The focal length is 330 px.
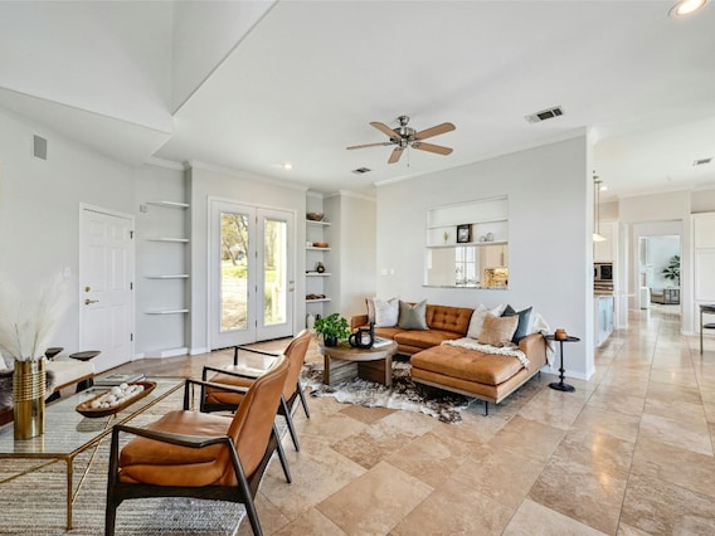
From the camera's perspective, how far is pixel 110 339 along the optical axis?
13.9ft

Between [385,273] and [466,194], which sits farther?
[385,273]

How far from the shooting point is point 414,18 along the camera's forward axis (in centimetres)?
220

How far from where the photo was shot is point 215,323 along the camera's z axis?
206 inches

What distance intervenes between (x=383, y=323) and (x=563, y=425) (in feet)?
8.45

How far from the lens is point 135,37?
320 cm

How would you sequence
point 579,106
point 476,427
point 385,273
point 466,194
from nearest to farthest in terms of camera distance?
point 476,427 < point 579,106 < point 466,194 < point 385,273

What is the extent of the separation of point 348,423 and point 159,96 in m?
3.78

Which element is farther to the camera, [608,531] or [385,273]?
[385,273]

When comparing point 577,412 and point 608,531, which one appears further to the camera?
point 577,412

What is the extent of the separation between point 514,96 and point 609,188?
5019 mm

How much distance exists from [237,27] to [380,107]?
4.74ft

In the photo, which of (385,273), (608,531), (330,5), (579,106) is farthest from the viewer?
(385,273)

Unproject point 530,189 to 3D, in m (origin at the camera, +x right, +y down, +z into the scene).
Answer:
(2.26, -1.03, 4.36)

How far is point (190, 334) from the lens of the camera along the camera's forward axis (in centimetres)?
500

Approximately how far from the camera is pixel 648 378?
3985 millimetres

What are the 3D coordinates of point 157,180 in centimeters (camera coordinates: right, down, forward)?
(-305, -133, 495)

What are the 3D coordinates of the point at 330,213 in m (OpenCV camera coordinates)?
(-0.61, -1.19, 7.15)

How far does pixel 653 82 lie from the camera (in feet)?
9.65

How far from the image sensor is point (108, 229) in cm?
423

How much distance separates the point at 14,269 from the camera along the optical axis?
305cm

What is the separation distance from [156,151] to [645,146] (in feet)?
21.9

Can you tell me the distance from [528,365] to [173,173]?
5524mm
